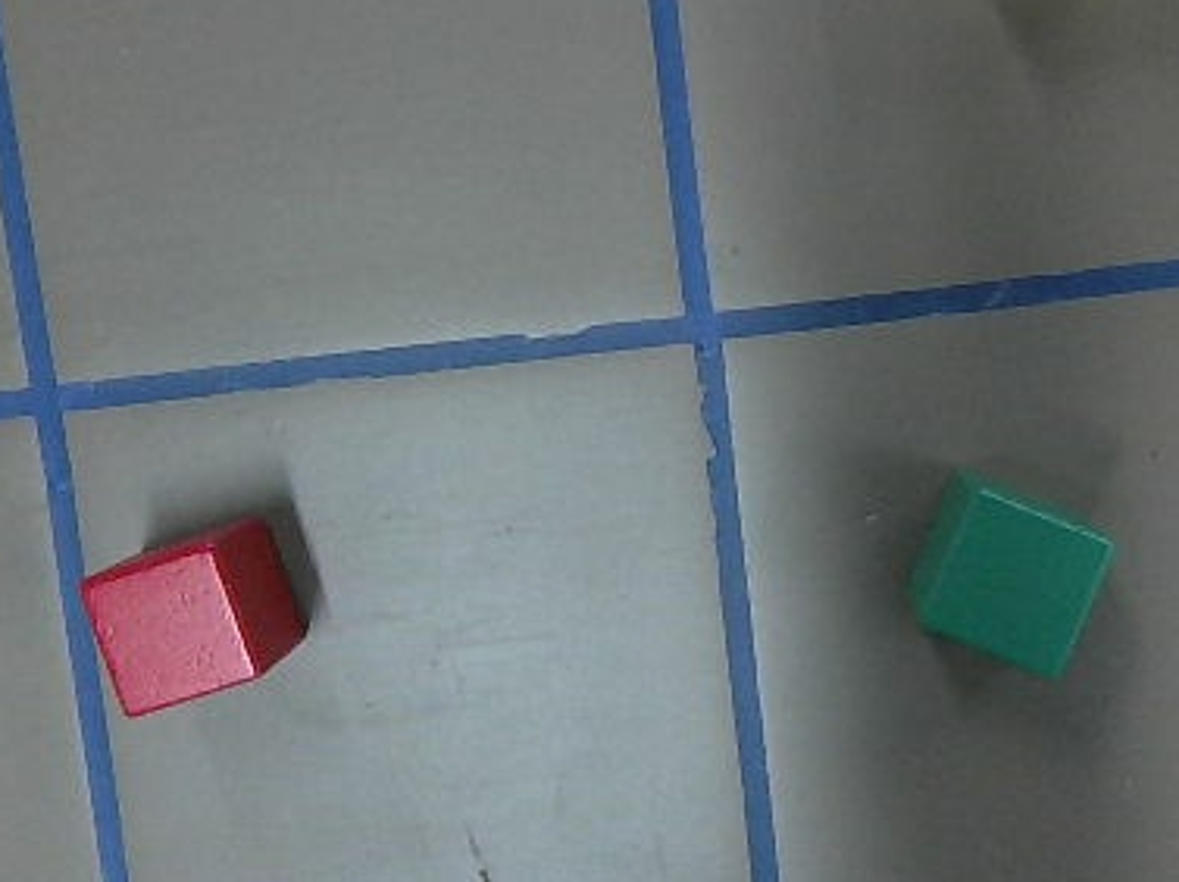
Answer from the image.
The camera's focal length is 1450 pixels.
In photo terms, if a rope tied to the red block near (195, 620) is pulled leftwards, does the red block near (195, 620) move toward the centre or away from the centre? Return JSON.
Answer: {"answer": "away from the centre"}
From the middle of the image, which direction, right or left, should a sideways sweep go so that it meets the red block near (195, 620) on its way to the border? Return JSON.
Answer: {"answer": "left"}
